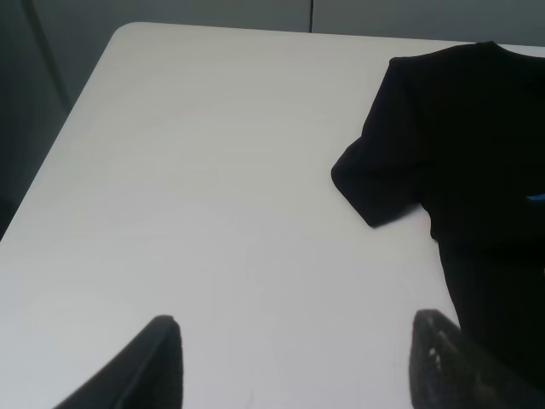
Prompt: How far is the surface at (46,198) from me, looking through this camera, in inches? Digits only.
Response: 19.0

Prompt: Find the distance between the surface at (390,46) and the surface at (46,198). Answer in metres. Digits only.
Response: 0.436

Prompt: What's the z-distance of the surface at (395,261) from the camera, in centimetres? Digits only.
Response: 44.8

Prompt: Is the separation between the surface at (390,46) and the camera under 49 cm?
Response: no

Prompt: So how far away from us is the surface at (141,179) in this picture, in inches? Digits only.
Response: 19.7

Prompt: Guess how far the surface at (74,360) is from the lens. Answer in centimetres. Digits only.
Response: 38.3

